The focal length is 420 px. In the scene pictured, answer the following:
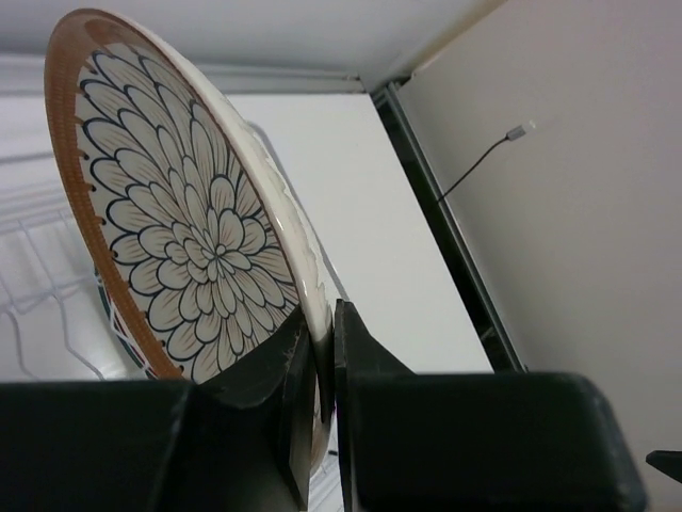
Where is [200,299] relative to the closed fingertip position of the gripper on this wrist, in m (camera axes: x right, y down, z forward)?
(-0.061, 0.001, 0.046)

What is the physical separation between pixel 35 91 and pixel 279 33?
1.095 feet

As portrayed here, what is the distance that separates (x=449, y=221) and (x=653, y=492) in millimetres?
703

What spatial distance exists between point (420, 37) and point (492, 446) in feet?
3.084

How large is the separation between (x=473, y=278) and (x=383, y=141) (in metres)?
0.409

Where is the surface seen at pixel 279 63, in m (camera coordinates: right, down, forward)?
(-0.108, -0.319, 0.687)

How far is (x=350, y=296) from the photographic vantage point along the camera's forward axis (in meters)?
0.607

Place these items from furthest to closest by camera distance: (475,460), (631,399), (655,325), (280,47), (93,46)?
(631,399)
(655,325)
(280,47)
(93,46)
(475,460)

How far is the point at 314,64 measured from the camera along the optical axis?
744mm

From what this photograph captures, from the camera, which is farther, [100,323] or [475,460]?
[100,323]

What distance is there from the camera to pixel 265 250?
0.166 metres

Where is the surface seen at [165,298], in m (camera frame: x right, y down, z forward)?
(-0.088, 0.020, 0.203)

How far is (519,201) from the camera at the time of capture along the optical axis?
89.0 cm

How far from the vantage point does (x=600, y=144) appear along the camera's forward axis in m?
0.764

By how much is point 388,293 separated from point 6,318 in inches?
18.65

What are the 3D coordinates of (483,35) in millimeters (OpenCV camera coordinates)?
(281, -449, 842)

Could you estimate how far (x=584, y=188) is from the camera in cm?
80.0

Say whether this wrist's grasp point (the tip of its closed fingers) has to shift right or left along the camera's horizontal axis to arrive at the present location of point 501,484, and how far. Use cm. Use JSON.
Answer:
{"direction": "right", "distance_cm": 1.8}

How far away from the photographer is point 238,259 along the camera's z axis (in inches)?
6.99

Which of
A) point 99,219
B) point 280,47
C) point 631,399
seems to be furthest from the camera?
point 631,399

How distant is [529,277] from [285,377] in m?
0.940

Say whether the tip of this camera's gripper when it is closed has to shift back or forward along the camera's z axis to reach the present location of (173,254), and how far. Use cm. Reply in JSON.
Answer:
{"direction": "forward", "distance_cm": 4.9}

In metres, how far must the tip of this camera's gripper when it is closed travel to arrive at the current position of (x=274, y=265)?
0.031

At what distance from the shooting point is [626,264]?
787 millimetres

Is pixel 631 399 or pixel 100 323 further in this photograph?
pixel 631 399

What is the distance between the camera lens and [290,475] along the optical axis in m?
0.070
